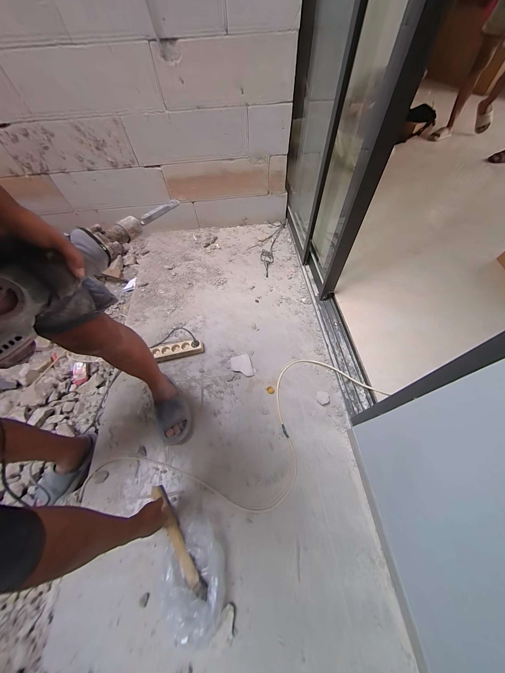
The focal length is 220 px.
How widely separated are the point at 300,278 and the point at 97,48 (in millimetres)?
1268

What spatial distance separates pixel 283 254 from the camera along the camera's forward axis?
53.04 inches

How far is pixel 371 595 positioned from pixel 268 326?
0.940 meters

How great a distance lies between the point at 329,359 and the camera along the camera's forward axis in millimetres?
967

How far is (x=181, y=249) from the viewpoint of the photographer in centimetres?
141.6

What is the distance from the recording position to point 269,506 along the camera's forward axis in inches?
27.65

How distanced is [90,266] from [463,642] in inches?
49.39

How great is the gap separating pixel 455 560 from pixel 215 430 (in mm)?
917

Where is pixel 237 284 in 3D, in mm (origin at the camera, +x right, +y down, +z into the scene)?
(-83, -295, 1229)

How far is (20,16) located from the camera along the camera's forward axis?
2.650 feet

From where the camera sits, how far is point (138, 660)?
55.6cm

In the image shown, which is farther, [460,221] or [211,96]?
[460,221]

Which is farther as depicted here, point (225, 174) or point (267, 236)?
point (267, 236)

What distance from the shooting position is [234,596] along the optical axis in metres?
0.619

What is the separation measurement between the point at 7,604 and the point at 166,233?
1756mm

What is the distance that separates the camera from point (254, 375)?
0.942m

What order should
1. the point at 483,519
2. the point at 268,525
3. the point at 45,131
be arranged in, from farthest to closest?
the point at 45,131 > the point at 483,519 > the point at 268,525

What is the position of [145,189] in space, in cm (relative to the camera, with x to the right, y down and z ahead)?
(-63.3, -86.9, 129.2)

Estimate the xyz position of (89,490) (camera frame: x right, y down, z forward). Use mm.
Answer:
(-562, 533, 754)

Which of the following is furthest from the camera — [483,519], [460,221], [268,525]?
[460,221]

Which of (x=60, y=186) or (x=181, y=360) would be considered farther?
(x=60, y=186)

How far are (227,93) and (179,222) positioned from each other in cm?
69.5

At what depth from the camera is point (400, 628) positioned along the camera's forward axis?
1.882ft
